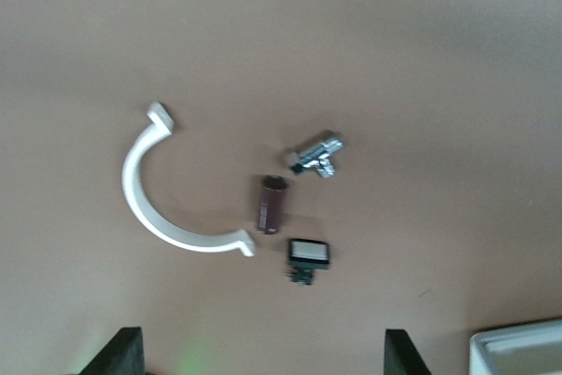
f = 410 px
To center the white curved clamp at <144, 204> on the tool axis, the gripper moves 15.3 cm to the left and 2.8 cm up.
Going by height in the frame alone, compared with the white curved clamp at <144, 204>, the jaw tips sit lower.
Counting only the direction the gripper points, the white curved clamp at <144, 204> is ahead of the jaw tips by 29.7 cm.
